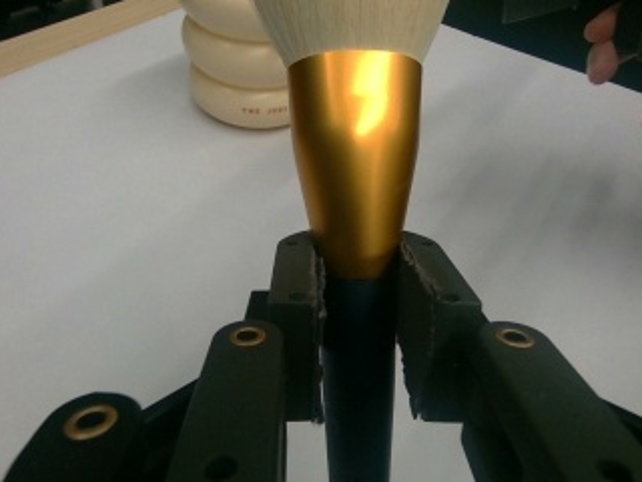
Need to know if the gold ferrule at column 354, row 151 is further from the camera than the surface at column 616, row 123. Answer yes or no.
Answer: no
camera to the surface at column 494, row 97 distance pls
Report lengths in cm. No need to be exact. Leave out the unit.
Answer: 38
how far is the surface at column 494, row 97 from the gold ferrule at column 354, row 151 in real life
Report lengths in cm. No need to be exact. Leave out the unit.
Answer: 35
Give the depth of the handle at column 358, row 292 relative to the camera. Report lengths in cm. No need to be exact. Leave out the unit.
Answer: 9
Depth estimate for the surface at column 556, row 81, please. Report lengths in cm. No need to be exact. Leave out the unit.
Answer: 41
